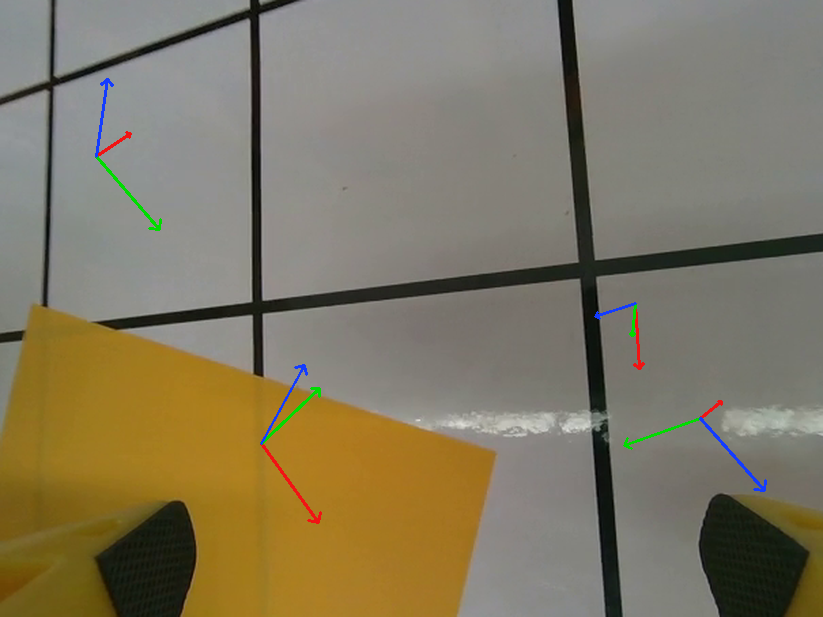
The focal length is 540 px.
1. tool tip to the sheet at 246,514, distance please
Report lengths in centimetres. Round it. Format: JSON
{"answer_cm": 9}
